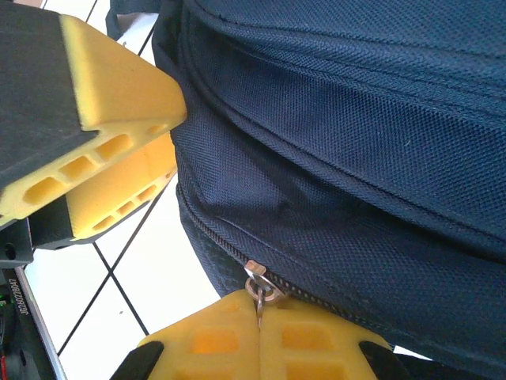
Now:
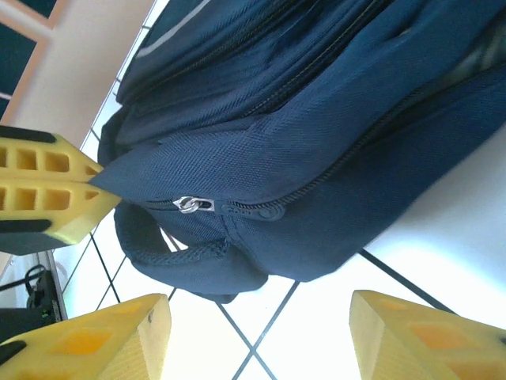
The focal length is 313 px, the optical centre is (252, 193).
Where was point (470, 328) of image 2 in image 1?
on the gripper
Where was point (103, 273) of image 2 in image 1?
[93, 254]
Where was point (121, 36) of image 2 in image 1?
out of view
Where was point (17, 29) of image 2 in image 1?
out of view
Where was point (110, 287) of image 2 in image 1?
[109, 278]
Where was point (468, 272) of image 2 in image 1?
out of view
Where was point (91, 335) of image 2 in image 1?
on the gripper
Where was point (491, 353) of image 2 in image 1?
on the gripper
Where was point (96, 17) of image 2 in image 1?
out of view
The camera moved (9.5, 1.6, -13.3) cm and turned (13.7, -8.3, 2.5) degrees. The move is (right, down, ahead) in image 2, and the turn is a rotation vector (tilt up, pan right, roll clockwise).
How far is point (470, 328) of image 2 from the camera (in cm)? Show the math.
Match in image 1: it moves with the camera, so can't triangulate
Estimated depth: about 6.6 cm
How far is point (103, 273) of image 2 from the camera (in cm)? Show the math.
Match in image 1: (93, 254)
Lens distortion: small
Without the rotation = (93, 254) rotated by (-13.7, 8.3, -2.5) degrees = (141, 337)
Parallax in y = 337 - 273 = 64 px
Pixels from centre = 337 - 193 = 144 px
Depth = (focal length * move down - pixels from centre * move ahead) / parallax = (313 * 1.6 - 144 * (-13.3)) / 64 = (500.8 - (-1915.2)) / 64 = 2416 / 64 = 37.8 cm
